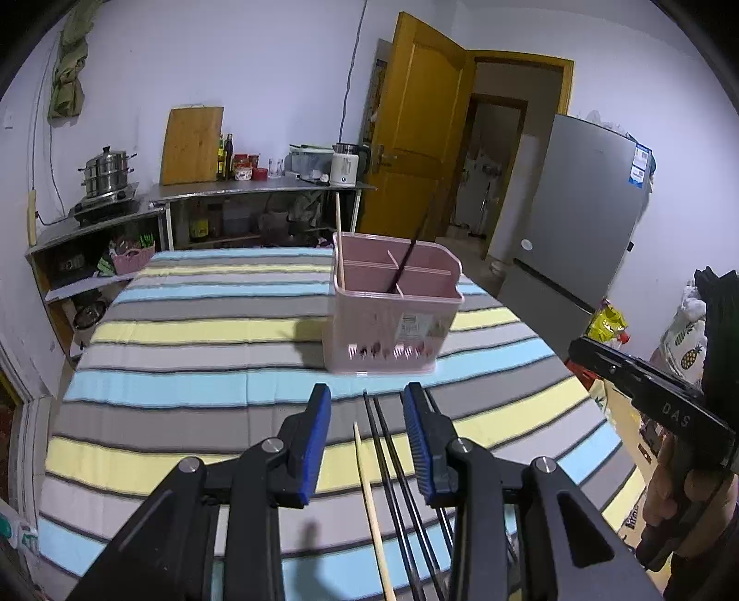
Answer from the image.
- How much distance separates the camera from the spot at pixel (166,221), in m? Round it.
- From where the picture was taken, the spot at pixel (166,221) is about 0.93 metres away.
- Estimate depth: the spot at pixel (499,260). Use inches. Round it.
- Seen from the camera, the spot at pixel (499,260) lies at a depth of 117 inches.
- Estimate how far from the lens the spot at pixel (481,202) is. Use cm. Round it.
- Along the camera's viewing axis, the spot at pixel (481,202) is 372 centimetres out.
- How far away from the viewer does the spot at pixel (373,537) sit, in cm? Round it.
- The spot at pixel (373,537) is at a depth of 18 centimetres.
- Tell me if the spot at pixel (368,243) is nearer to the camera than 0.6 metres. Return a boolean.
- true
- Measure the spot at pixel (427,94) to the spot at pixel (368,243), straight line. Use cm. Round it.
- The spot at pixel (427,94) and the spot at pixel (368,243) are 177 centimetres apart.
